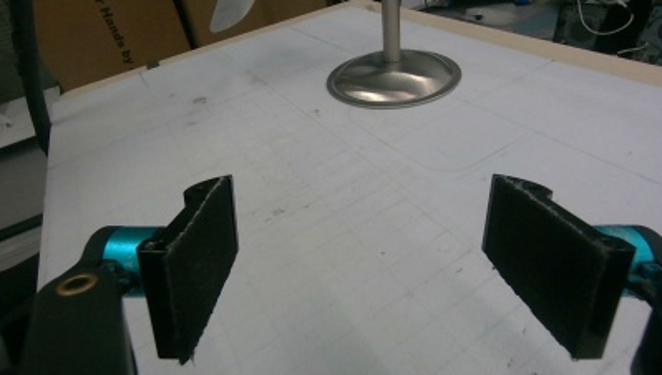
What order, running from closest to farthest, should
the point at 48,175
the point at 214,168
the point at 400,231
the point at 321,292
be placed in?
the point at 321,292, the point at 400,231, the point at 214,168, the point at 48,175

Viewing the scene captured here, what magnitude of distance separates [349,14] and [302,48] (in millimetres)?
158

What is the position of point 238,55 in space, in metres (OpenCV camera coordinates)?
(-0.138, -0.196, 0.530)

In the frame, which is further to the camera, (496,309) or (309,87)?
(309,87)

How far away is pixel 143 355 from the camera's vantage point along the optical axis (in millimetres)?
189

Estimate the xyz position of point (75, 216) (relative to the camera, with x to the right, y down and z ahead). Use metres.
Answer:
(-0.209, 0.024, 0.288)

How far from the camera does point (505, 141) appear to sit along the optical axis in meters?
0.289

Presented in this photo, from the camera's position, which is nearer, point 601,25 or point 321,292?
point 321,292

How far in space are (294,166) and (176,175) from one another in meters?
0.106

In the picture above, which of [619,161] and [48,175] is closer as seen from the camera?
[619,161]

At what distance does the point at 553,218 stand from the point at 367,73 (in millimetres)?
345

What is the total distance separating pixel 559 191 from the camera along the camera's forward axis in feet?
0.788

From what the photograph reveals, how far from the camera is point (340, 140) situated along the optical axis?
322mm

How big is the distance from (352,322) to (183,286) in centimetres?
13.6

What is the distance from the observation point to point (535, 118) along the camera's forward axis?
0.307m

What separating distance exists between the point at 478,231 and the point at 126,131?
0.369m

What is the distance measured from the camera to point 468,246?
0.217 m

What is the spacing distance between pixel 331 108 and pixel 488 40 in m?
0.237

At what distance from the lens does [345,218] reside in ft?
0.811

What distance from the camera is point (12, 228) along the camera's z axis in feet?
4.124

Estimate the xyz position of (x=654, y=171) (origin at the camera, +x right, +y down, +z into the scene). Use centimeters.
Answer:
(21.5, -1.1, 24.3)

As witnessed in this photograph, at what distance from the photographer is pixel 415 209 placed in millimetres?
245

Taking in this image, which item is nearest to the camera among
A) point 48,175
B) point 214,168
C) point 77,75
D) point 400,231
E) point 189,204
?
point 189,204
